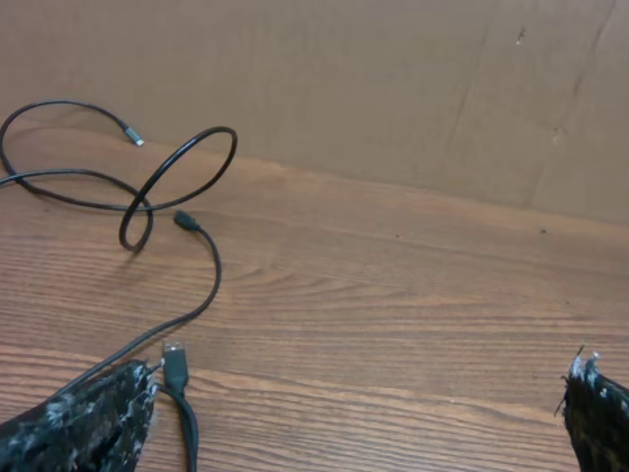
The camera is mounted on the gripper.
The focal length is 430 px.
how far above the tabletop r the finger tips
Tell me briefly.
The drop is 16.8 cm.
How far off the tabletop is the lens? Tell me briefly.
The camera is at 24.5 cm.
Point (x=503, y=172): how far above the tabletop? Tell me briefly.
It's 4.5 cm up.
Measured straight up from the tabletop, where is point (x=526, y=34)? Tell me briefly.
Its height is 22.7 cm.
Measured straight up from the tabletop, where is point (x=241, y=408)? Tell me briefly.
It's 0.0 cm up.
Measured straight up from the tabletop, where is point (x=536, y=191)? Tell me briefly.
It's 2.4 cm up.
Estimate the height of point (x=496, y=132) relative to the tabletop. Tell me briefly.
It's 9.9 cm up.
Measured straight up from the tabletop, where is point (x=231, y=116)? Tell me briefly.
It's 5.3 cm up.
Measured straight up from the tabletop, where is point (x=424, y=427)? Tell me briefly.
It's 0.0 cm up.
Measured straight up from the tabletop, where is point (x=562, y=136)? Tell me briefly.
Its height is 11.3 cm.
